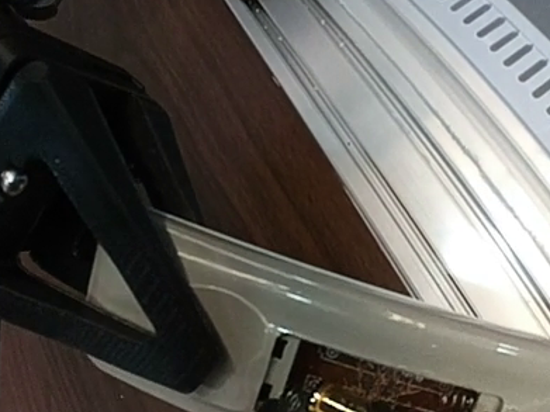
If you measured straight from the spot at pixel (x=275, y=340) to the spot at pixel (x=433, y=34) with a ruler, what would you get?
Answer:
~7.5 inches.
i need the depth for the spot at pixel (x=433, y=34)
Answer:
~8.9 inches.
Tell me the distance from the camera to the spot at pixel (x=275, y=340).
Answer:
~4.2 inches.
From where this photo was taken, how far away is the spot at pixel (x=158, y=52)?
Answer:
~12.9 inches.
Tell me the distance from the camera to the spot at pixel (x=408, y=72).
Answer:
~9.1 inches.
